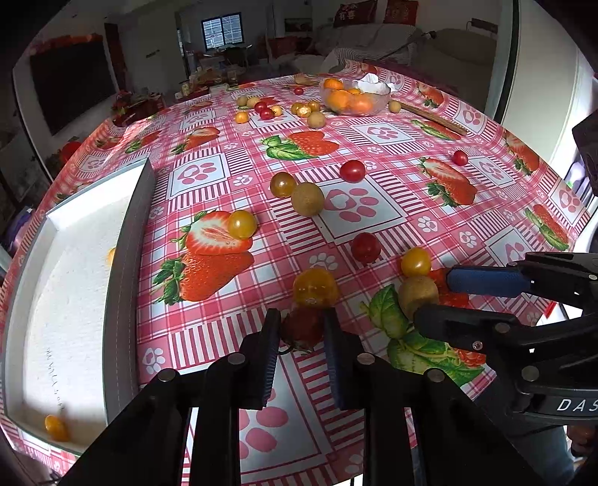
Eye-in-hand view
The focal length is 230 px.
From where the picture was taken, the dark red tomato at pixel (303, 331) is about 11 centimetres away.
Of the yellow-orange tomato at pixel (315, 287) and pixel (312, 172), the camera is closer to the yellow-orange tomato at pixel (315, 287).
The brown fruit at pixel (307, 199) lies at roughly 16 centimetres from the camera.
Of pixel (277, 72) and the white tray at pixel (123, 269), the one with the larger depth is pixel (277, 72).
